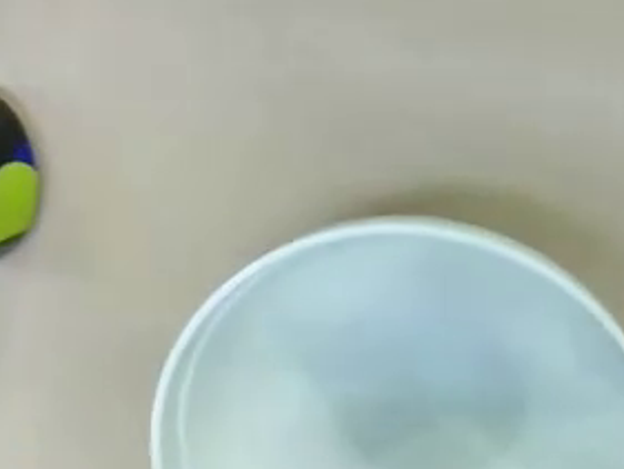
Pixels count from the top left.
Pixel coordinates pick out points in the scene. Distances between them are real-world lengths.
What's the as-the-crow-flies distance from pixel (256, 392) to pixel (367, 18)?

Estimated: 3.9 in.

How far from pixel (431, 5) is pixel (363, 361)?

About 3.7 in.

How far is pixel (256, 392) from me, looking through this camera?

8.3 in, roughly.

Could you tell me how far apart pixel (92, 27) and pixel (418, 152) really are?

3.8 in

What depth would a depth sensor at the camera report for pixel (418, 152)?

About 7.7 in from the camera.

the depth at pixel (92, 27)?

It's 8.4 in away.

